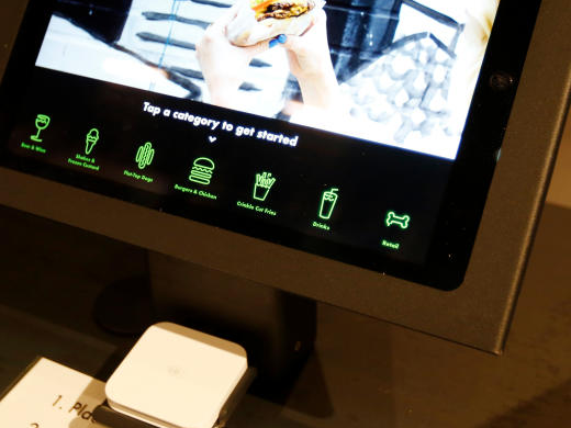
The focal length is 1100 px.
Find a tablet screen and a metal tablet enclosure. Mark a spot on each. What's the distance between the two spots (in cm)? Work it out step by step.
Tablet screen: at (280, 46), depth ≈ 53.7 cm
Metal tablet enclosure: at (521, 138), depth ≈ 49.4 cm
Gap across the image ≈ 11.7 cm
Depth gap = 53.7 - 49.4 = 4.3 cm
Total distance = sqrt(gap across the image^2 + depth gap^2) = sqrt(11.7^2 + 4.3^2) = 12.5 cm
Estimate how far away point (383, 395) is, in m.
0.593
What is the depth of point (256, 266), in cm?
52.6
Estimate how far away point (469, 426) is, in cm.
57.5
